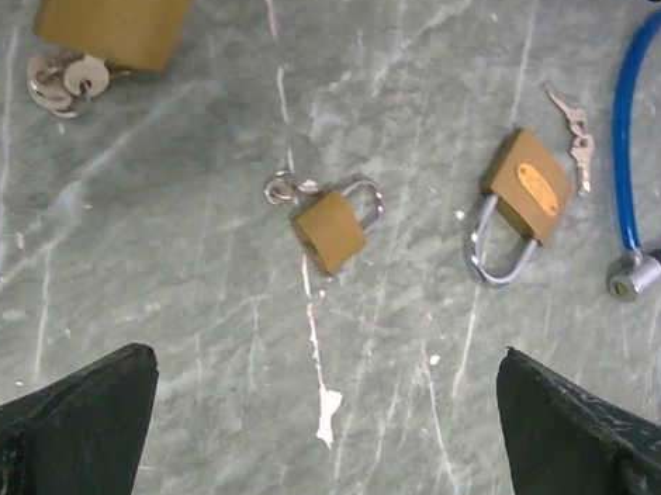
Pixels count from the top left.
Which arrow key, left or right, moves a cursor on this image from the brass padlock at pixel (x=528, y=183) toward the small padlock at pixel (x=328, y=227)? -> left
To keep a tool well away from the brass padlock at pixel (x=528, y=183), on which side of the small padlock at pixel (x=328, y=227) should it wait, left or right in the image? -> left
